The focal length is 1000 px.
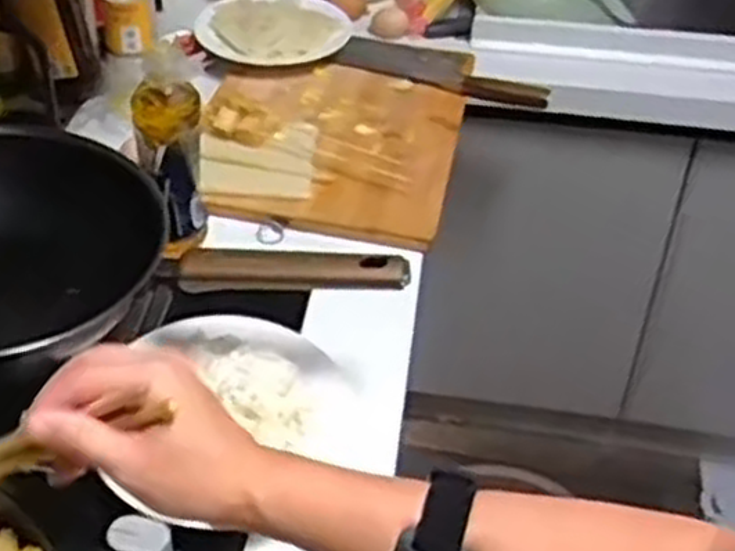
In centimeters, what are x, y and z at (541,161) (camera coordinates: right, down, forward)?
(24.1, -16.2, 141.5)

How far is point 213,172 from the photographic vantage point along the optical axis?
3.480ft

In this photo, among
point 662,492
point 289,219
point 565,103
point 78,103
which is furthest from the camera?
point 662,492

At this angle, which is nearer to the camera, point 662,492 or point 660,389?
point 660,389

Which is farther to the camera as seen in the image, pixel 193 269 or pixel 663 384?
pixel 663 384

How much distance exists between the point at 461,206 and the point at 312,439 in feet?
2.497

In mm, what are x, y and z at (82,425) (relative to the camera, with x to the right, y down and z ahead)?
(-139, 72, 485)

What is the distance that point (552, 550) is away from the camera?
460 mm

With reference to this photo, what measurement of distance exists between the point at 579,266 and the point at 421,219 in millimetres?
574

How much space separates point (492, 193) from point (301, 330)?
646 mm

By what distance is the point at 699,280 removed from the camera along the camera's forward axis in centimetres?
154.2

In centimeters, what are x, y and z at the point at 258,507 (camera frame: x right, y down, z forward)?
(-5.3, 10.8, 48.4)

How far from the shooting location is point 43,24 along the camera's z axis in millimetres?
1098

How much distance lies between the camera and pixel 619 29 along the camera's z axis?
4.340ft

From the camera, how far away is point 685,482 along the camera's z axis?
6.344 feet

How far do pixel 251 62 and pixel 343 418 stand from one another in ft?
1.871

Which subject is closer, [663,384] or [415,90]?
[415,90]

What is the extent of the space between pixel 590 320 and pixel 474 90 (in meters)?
0.534

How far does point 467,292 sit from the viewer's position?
5.301 feet

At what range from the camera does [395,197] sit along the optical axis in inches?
42.00

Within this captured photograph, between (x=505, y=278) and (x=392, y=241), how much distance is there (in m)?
0.588

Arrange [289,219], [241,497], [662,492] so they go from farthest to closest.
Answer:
[662,492] → [289,219] → [241,497]

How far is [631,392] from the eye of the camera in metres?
1.704
